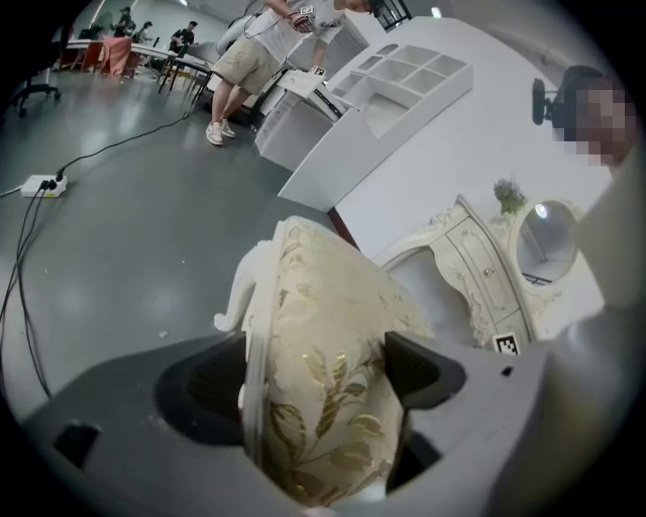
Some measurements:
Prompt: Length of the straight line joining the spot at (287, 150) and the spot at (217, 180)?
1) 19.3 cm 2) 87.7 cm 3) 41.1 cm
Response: 2

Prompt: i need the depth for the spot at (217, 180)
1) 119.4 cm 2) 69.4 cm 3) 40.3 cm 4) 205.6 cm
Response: 2

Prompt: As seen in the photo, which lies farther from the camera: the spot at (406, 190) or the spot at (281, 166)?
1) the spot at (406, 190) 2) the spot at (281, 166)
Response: 2

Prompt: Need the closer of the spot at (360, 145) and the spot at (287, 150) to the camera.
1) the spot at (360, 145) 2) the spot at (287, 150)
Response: 1

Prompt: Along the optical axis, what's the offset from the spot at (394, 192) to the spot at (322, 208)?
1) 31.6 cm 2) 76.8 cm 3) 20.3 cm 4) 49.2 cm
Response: 1

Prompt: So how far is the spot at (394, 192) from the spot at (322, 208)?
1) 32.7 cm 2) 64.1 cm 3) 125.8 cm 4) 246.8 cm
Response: 2

